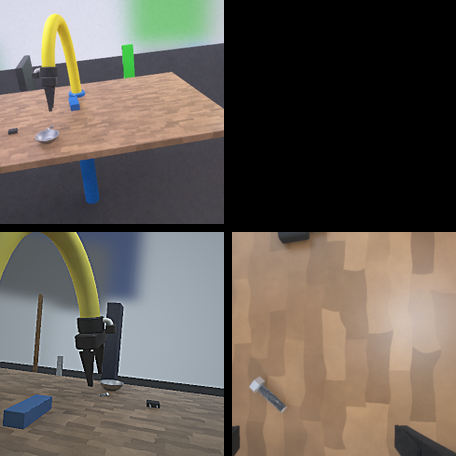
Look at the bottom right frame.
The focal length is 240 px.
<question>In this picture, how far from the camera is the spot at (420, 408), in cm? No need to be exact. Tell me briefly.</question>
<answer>From the viewpoint of this photo, the spot at (420, 408) is 19cm away.</answer>
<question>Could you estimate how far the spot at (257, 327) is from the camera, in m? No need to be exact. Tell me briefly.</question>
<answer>The z-distance from the camera to the spot at (257, 327) is 0.21m.</answer>
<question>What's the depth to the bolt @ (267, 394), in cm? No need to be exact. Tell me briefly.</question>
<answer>The bolt @ (267, 394) is at a depth of 20cm.</answer>
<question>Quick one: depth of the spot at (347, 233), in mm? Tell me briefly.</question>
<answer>The spot at (347, 233) has a depth from the camera of 209mm.</answer>
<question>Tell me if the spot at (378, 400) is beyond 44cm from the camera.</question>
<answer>no</answer>
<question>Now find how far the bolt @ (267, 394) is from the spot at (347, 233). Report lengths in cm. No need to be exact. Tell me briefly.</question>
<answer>The distance separating the spot at (347, 233) and the bolt @ (267, 394) is roughly 16cm.</answer>
